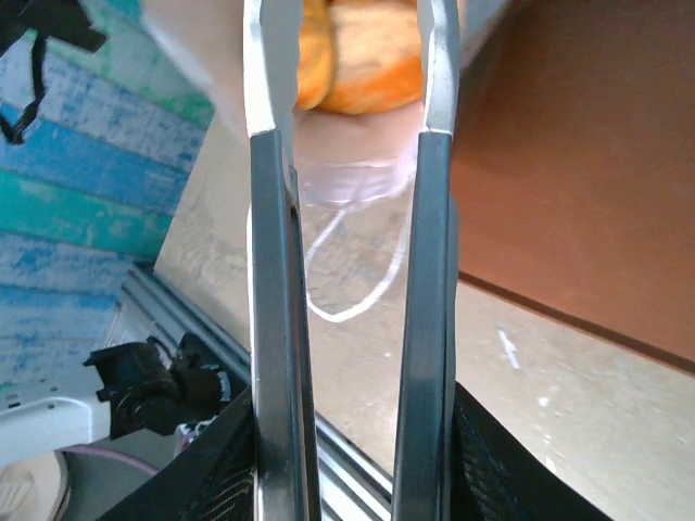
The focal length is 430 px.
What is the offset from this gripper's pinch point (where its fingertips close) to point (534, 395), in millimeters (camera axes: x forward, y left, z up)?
(222, -139, -71)

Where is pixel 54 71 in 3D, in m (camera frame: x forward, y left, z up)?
(0.545, 0.379, 0.242)

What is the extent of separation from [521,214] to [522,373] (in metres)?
0.13

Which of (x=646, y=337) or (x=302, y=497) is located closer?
(x=302, y=497)

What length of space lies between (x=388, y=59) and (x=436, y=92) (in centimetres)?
25.2

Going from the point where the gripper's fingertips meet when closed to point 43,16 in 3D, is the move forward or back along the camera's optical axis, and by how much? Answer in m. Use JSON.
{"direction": "forward", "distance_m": 0.106}

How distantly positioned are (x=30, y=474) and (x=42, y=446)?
0.51 metres

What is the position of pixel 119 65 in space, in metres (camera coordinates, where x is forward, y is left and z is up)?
(0.594, 0.321, 0.271)

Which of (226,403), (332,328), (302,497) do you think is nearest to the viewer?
(302,497)

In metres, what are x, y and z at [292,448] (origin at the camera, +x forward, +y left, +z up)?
(0.076, 0.010, -0.034)

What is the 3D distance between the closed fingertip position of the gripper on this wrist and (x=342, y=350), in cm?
34.1

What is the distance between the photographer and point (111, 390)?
39.1 cm

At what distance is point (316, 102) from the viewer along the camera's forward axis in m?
0.33

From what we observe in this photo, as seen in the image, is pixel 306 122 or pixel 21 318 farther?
pixel 21 318

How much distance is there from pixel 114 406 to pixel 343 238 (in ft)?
0.90

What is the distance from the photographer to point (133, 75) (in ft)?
2.00

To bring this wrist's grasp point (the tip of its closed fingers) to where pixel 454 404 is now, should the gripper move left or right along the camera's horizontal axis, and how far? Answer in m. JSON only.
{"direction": "right", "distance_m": 0.019}

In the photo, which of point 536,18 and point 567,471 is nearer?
point 567,471

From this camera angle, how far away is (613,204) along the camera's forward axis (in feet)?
1.01

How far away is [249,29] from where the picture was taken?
0.10 metres

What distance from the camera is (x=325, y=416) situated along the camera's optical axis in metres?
0.43

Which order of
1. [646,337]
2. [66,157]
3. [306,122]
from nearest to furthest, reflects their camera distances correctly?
1. [646,337]
2. [306,122]
3. [66,157]

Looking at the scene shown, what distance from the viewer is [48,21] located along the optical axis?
20.4cm

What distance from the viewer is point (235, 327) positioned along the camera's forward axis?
53.3 centimetres

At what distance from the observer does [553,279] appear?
1.057ft

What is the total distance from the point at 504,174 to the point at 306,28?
0.20 m

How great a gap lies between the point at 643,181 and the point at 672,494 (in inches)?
8.02
